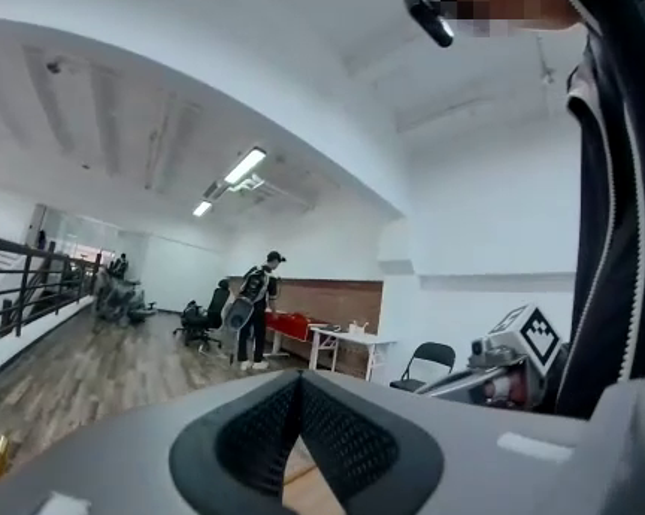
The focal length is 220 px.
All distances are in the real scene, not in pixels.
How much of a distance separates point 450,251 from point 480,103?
5.171ft

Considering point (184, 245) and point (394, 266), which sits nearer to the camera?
point (394, 266)

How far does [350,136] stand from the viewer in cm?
189.3

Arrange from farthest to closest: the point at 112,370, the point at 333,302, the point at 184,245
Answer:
the point at 184,245, the point at 333,302, the point at 112,370

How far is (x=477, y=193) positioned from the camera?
2.132 m

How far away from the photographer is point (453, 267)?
7.167 feet

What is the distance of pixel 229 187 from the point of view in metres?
3.656

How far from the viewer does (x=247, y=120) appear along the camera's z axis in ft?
4.298

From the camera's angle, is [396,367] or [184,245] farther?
[184,245]

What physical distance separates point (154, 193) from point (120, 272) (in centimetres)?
235.3

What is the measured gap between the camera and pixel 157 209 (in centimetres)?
489.7

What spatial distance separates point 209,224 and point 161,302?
2.423 m

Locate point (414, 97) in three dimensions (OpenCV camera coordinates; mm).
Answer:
(1044, -1752, 2134)

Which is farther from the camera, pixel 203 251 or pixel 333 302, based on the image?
pixel 203 251

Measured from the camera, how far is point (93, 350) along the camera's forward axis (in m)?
1.703

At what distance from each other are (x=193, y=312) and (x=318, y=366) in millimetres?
2353

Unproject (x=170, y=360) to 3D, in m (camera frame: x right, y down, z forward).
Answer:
(-1.860, 1.292, 2.263)

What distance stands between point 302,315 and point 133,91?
436.9cm

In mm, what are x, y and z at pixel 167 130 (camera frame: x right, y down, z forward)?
(-2482, -2134, 2912)

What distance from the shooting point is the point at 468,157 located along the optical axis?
7.377ft

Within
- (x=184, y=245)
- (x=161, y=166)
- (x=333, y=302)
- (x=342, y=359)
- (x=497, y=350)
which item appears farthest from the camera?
(x=184, y=245)

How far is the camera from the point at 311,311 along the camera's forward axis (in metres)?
3.706

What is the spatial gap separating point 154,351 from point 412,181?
402.9cm
